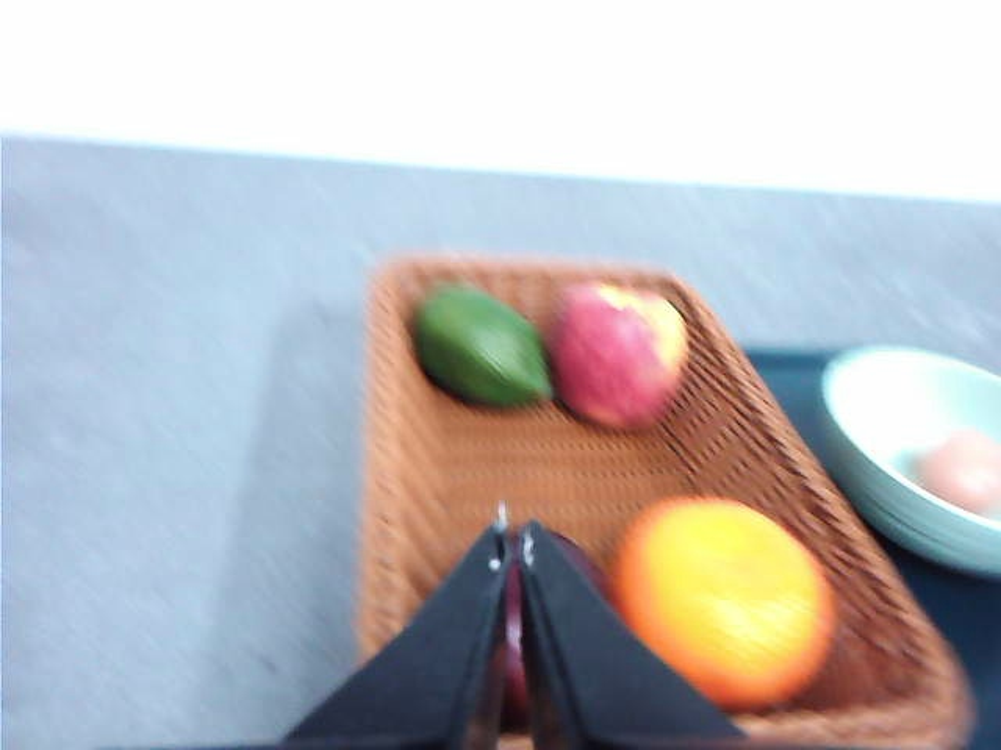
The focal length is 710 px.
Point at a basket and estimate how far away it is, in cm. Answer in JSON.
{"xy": [443, 457], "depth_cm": 36.2}
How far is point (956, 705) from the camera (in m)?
0.229
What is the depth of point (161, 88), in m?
0.629
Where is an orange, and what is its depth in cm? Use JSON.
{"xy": [721, 592], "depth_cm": 24.7}
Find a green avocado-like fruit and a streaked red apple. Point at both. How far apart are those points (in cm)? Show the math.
Green avocado-like fruit: at (480, 350), depth ≈ 36.9 cm
Streaked red apple: at (617, 339), depth ≈ 35.9 cm
Difference in the image plane ≈ 7.0 cm
Depth difference = 36.9 - 35.9 = 1.0 cm
Total distance = sqrt(difference in the image plane^2 + depth difference^2) = sqrt(7.0^2 + 1.0^2) = 7.1 cm
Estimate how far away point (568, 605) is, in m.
0.095
